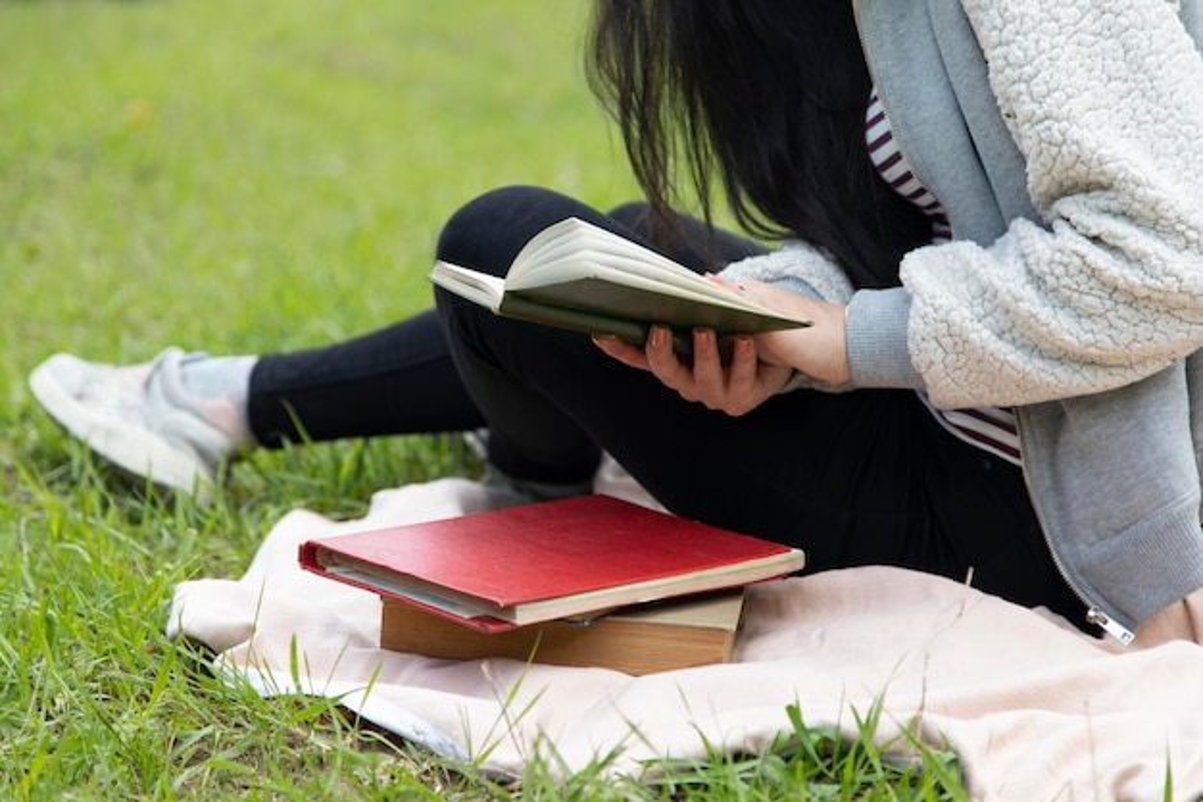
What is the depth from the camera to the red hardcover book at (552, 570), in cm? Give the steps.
Edge pixels: (300, 548), (804, 564)
Physical size across the view ≈ 34.1 cm
Apparent size = sqrt((804 - 300)^2 + (564 - 548)^2) = 504 px
Focal length ≈ 3220 px
Depth = focal length * physical size / apparent size = 3220 * 34.1 / 504 = 217.9 cm
